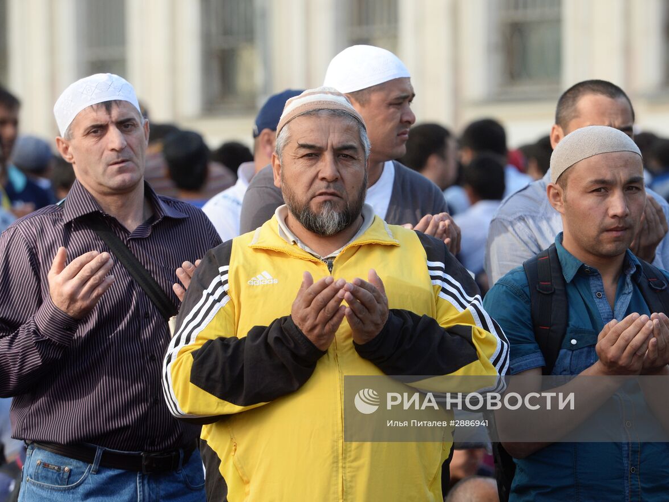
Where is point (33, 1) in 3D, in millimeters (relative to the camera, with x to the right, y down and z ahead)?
(-5177, -4290, 38491)

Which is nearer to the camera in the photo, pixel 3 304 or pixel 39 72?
pixel 3 304

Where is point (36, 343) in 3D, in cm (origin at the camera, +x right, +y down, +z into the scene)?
(-93, 29, 698)

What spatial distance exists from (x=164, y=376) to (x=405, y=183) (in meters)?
2.82

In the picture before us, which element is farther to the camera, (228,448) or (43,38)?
(43,38)

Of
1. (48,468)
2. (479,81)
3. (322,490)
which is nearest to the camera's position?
(322,490)

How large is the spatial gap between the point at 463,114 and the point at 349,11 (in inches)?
136

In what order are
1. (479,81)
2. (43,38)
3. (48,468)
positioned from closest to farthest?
(48,468), (479,81), (43,38)

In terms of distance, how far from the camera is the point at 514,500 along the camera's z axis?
724 cm

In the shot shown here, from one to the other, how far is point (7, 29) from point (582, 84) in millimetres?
31355

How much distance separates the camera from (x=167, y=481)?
24.7ft

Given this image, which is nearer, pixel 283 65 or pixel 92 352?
pixel 92 352

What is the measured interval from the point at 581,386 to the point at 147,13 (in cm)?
3032

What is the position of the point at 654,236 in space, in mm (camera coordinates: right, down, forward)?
(1210, -55, 8456)

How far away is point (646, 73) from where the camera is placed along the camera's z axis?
2867 centimetres

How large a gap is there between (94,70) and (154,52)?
289 centimetres

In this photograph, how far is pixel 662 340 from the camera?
21.5ft

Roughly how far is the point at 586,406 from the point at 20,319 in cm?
188

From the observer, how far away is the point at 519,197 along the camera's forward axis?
893 centimetres

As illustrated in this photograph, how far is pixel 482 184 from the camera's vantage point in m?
14.8

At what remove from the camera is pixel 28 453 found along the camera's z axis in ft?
24.5

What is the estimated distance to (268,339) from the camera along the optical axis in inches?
242

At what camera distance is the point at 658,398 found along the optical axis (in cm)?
691
